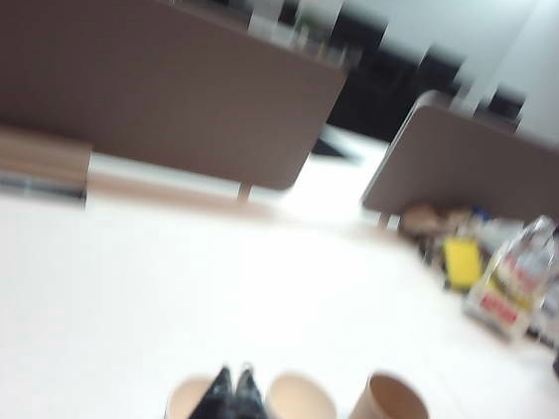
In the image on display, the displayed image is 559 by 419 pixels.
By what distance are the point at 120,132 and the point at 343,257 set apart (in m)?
0.486

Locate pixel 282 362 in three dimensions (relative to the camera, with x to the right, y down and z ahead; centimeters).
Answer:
(0.4, 20.0, 59.0)

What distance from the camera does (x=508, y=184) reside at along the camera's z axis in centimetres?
116.4

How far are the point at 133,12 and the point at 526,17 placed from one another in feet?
16.603

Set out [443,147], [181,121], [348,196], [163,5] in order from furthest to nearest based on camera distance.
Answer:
[348,196] → [443,147] → [181,121] → [163,5]

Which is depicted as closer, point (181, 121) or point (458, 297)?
point (181, 121)

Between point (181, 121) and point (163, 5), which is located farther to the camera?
point (181, 121)

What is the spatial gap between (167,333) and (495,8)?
5034 millimetres

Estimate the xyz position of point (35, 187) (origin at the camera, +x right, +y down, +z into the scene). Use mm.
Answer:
(-380, -35, 704)

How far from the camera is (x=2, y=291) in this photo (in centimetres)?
51.1

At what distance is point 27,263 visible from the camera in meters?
0.562

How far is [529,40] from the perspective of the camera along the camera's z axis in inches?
178.91

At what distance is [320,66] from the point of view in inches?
33.43

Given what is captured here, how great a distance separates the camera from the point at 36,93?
28.20 inches

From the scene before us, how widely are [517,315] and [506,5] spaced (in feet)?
15.157

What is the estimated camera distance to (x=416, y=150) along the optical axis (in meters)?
1.042

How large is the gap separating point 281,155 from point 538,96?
15.060 feet

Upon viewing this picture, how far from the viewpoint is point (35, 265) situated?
564 millimetres

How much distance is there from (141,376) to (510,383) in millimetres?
616

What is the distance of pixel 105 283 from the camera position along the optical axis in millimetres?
586

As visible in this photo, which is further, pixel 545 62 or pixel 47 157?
pixel 545 62

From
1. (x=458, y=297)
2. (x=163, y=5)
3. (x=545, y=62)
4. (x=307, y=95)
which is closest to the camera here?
(x=163, y=5)

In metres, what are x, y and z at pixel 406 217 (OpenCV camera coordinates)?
(0.319, 0.021, 1.134)
